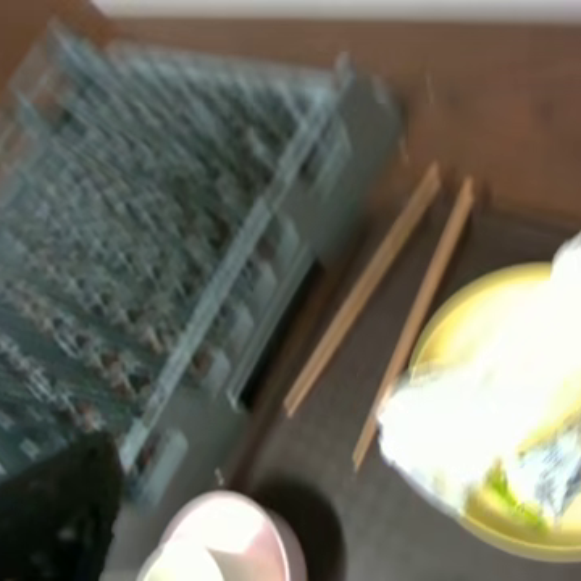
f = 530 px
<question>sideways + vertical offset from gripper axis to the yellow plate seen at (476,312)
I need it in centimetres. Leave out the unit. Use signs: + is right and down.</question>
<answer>9.2, 10.9</answer>
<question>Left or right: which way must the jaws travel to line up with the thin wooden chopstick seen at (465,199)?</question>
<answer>right</answer>
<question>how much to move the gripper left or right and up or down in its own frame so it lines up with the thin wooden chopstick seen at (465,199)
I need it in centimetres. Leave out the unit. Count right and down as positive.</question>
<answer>9.0, 4.0</answer>
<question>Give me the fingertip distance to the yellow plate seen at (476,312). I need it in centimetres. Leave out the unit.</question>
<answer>31.5</answer>
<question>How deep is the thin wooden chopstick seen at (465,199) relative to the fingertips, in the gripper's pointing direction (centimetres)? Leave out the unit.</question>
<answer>34.6</answer>
